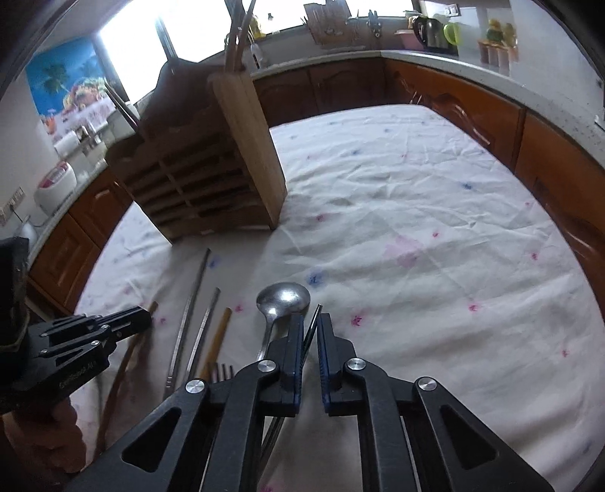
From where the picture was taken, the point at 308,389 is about 106 mm away.
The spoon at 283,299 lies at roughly 133 mm from the camera.
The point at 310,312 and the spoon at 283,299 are 18 mm apart.
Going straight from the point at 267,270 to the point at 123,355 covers 154 mm.
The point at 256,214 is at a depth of 180 mm.
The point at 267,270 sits 162 mm from the camera.
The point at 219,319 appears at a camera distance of 146 mm.
